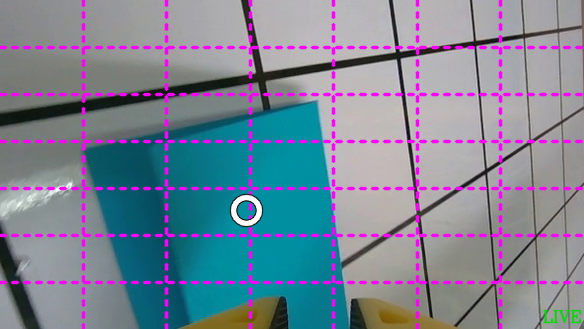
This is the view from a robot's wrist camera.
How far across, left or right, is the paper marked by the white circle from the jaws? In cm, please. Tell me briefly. Maybe 2.4 centimetres to the left.
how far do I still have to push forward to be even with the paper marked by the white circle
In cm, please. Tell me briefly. 4.4 centimetres along the approach axis.
